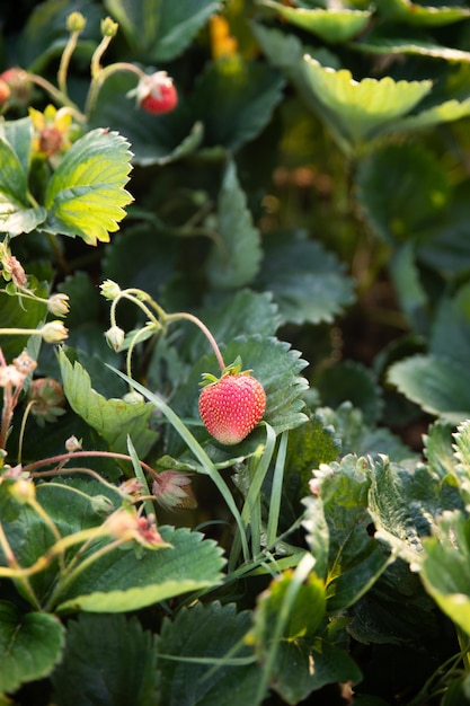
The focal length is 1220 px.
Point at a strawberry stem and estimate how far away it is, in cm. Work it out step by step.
Position in the image: (204, 332)
Opposite edges: (178, 311), (225, 368)
Size in the image = sqrt((225 - 178)**2 + (368 - 311)**2) = 74 px
Physical size ~ 2.8 cm
Distance = focal length * physical size / size in the image = 1220 * 2.8 / 74 = 46.2 cm
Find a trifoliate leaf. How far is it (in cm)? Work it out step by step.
Position in the image: (89, 187)
Opposite edges: (71, 236), (111, 132)
Size in the image = sqrt((111 - 71)**2 + (236 - 132)**2) = 111 px
Physical size ~ 4.2 cm
Distance = focal length * physical size / size in the image = 1220 * 4.2 / 111 = 46.2 cm
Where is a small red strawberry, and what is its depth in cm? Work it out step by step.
Position in the image: (231, 404)
Opposite edges: (224, 442), (240, 362)
Size in the image = sqrt((240 - 224)**2 + (442 - 362)**2) = 82 px
Physical size ~ 2.9 cm
Distance = focal length * physical size / size in the image = 1220 * 2.9 / 82 = 43.1 cm
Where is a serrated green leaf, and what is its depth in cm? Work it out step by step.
Position in the image: (145, 574)
Opposite edges: (60, 599), (221, 552)
Size in the image = sqrt((221 - 60)**2 + (599 - 552)**2) = 168 px
Physical size ~ 5.6 cm
Distance = focal length * physical size / size in the image = 1220 * 5.6 / 168 = 40.7 cm
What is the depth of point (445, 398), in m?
0.551
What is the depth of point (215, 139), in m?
0.606
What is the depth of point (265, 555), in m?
0.434
